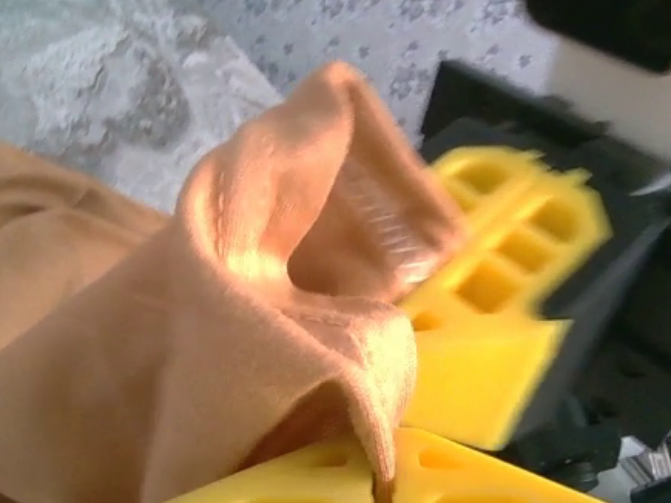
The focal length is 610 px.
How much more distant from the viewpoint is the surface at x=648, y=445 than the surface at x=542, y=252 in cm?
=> 3.5 cm farther.
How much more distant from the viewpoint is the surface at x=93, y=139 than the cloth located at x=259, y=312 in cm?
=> 31.9 cm farther.
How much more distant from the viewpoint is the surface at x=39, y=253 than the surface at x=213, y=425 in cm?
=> 21.7 cm farther.
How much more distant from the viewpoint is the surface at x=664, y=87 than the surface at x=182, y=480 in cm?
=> 4.7 cm farther.
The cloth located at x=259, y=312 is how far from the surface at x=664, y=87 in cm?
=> The distance is about 11.4 cm.
